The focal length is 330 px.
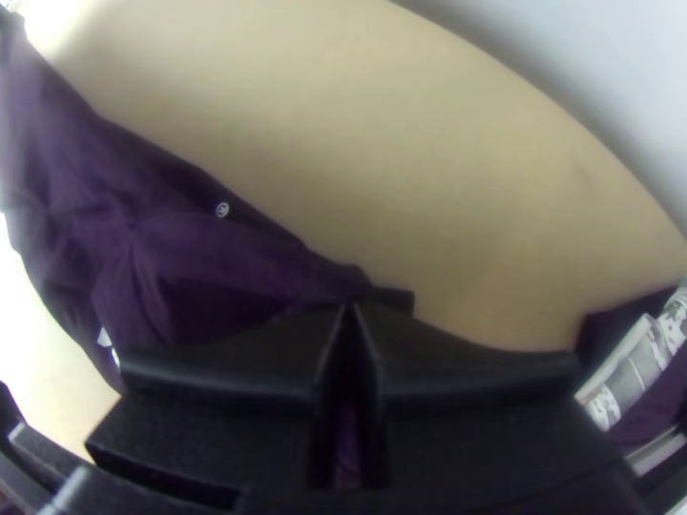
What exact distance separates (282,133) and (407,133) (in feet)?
0.276

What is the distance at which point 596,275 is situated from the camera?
7.89 inches

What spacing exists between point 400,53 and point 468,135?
0.079 metres

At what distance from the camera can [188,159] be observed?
0.209m

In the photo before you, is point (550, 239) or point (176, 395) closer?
point (176, 395)

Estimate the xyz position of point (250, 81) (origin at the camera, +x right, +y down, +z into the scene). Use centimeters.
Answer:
(-6.9, -12.6, 20.6)

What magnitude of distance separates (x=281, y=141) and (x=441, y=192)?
11.1 centimetres

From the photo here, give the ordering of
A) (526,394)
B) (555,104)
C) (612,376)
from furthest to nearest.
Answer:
(555,104)
(612,376)
(526,394)

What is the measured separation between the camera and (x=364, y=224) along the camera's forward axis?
0.206 meters

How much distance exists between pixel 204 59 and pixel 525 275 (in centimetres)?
29.1

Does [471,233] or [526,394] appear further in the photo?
[471,233]

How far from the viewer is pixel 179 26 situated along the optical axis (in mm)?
207

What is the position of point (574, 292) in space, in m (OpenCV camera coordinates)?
(0.173, 0.032, 0.202)

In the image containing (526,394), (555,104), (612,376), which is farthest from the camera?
(555,104)

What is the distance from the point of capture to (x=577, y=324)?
20.2 centimetres

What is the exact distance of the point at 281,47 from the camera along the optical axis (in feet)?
0.672

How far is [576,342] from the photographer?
0.201 m

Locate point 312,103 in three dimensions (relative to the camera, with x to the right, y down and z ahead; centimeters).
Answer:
(-2.2, -10.4, 20.5)

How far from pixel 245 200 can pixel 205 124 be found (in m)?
0.068

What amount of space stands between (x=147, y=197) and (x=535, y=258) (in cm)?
26.0

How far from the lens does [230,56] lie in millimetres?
206

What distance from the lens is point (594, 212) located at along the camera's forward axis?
0.654ft

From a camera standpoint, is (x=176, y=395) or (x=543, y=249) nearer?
(x=176, y=395)
